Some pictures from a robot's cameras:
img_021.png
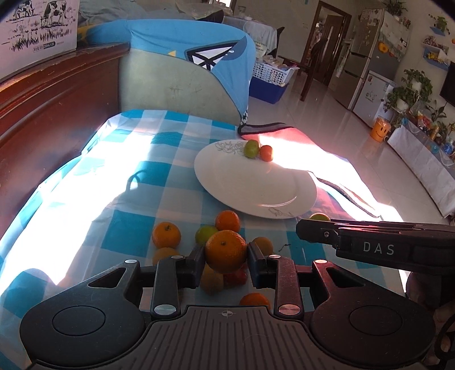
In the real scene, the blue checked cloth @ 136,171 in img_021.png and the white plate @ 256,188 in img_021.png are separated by 7.3 inches, point to point.
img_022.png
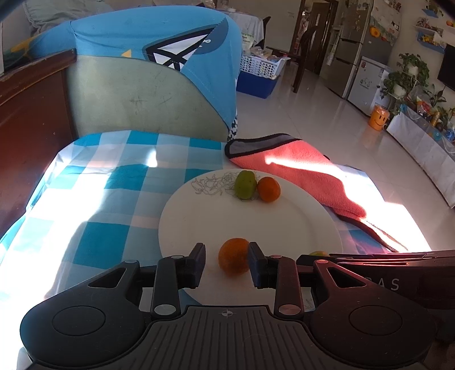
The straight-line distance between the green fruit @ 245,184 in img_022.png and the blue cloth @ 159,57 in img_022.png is 9.3 inches.
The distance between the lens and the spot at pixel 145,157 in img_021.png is 13.0 inches.
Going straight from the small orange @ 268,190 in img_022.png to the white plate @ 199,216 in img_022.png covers 3.5 inches.
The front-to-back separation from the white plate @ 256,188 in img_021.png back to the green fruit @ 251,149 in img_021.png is 2.0 inches.
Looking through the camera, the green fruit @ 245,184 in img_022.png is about 10.0 inches away.
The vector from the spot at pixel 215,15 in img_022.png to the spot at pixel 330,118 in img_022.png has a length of 67.6 inches.
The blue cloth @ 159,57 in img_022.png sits 10.4 inches from the camera.
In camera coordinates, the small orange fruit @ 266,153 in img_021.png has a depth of 14.6 inches.
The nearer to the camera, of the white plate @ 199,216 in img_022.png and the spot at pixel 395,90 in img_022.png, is the white plate @ 199,216 in img_022.png.
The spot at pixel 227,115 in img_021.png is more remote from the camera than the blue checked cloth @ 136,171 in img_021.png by 7.0 inches.
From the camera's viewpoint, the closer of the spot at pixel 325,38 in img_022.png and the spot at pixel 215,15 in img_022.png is the spot at pixel 215,15 in img_022.png.
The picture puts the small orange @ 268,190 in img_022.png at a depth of 10.0 inches.
